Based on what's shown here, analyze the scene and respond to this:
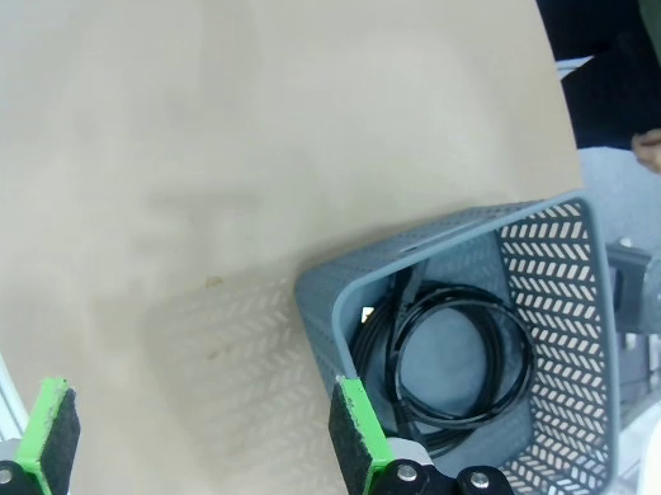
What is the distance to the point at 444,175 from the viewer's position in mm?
405

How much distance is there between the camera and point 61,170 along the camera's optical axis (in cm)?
30.8

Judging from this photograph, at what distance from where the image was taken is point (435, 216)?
404 millimetres

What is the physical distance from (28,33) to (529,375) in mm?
554

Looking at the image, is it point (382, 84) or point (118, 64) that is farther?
point (382, 84)

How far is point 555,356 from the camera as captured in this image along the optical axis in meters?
0.40

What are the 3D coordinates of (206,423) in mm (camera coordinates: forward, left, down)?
(352, 104, 145)

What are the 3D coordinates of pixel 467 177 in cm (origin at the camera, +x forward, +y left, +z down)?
(41.2, -12.7, -6.6)

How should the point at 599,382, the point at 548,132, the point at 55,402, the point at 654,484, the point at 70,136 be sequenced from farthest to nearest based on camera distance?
the point at 654,484 > the point at 548,132 > the point at 599,382 > the point at 70,136 > the point at 55,402

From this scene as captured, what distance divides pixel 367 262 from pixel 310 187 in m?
0.10

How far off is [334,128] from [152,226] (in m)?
0.17

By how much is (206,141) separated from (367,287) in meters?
0.18

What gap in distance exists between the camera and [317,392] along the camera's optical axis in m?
0.38

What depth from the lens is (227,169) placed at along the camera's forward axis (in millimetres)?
347

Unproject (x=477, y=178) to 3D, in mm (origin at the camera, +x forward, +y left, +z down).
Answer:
(415, -138, -66)

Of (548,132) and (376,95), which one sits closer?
(376,95)

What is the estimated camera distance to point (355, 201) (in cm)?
38.0

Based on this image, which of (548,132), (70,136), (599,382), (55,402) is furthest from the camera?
(548,132)

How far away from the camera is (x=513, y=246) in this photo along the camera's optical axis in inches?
16.24

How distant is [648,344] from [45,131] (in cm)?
215.2

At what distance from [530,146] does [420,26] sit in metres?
0.17

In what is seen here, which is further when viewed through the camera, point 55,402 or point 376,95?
point 376,95

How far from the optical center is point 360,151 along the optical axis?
379 millimetres
